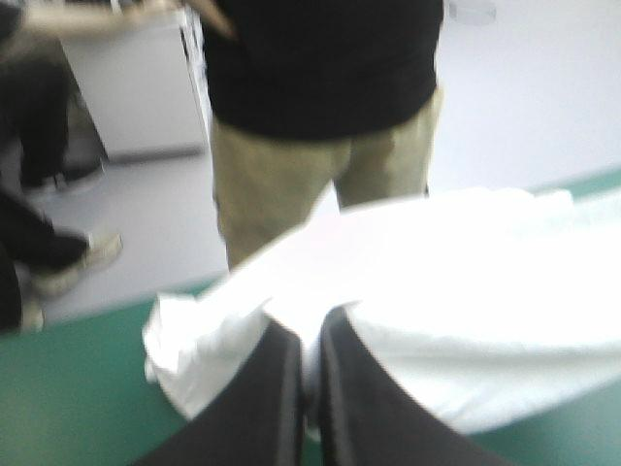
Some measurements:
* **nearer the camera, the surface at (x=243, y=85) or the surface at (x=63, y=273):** The surface at (x=243, y=85).
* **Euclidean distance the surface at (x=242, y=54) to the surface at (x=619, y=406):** 1.7 feet.
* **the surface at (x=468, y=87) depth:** 7.5 feet.
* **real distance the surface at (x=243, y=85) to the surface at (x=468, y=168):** 4.8 feet.
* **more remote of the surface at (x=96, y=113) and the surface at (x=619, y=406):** The surface at (x=96, y=113).
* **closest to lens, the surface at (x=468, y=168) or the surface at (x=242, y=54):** The surface at (x=242, y=54).
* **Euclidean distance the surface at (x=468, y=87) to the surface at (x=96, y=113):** 5.4 feet.
